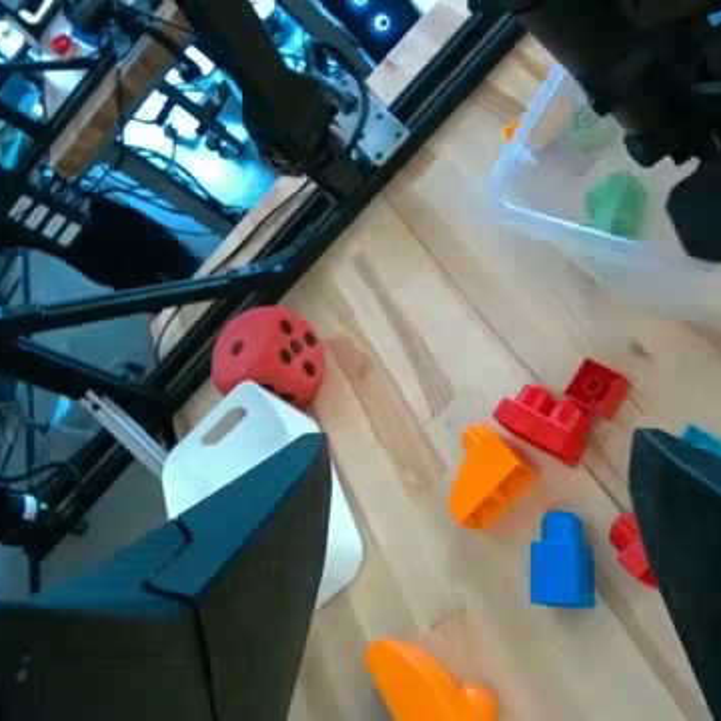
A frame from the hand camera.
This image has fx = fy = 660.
(1) Distance and direction, both horizontal and vertical, from the gripper's aim to the block @ (561, 561)? Reply in plain English.
Solution: Go 7.2cm right and 20.9cm down.
(2) How far forward, along the gripper's axis, is the block @ (561, 561) from the tips of the jaws? Reply in plain English.
Solution: Close to 24.5cm.
